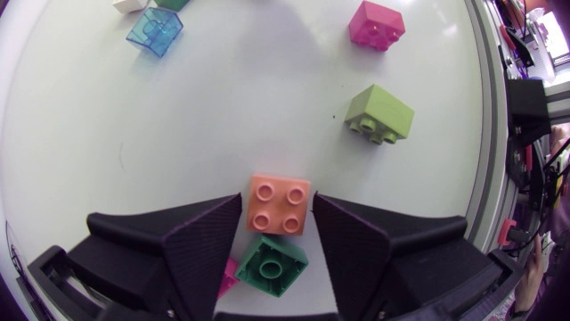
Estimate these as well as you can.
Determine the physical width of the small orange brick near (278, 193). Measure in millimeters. 30 mm.
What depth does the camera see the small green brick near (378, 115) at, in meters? 0.095 m.
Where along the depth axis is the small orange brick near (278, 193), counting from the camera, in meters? 0.102 m.
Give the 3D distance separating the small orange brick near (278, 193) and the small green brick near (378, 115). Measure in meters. 0.066 m.
